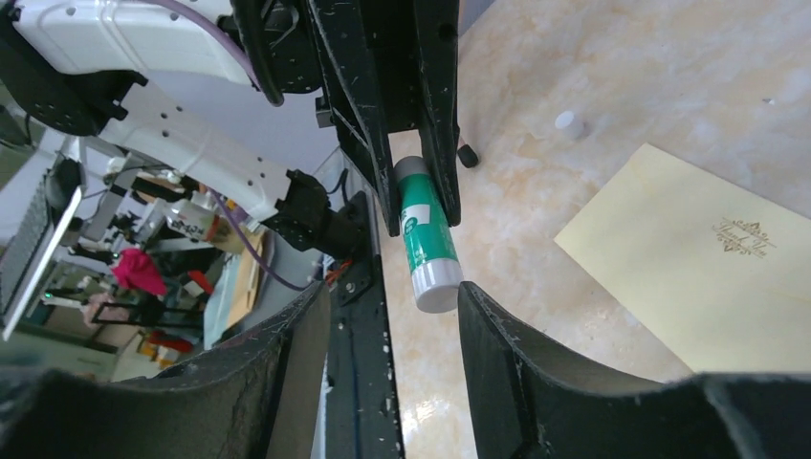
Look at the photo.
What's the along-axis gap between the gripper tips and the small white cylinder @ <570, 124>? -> 0.249 meters
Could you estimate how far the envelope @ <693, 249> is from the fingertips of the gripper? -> 0.240 meters
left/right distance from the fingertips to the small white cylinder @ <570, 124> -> Right by 0.161 meters
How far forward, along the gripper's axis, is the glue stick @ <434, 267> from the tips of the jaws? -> 0.006 meters
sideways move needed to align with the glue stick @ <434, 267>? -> Right by 0.014 meters
